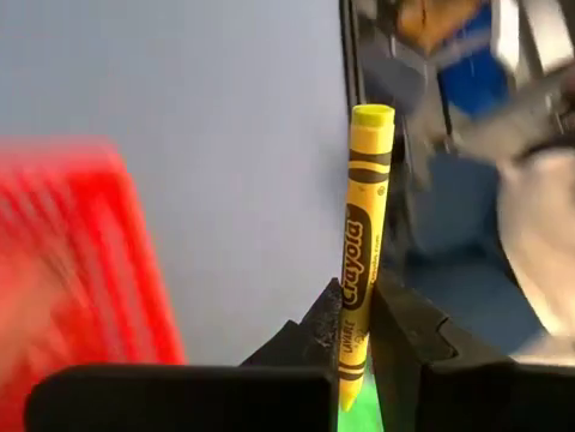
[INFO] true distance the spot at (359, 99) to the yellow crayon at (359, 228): 30 cm
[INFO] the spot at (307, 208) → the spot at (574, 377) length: 25 cm
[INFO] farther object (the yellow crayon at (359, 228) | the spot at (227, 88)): the spot at (227, 88)
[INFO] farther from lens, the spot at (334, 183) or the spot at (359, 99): the spot at (359, 99)
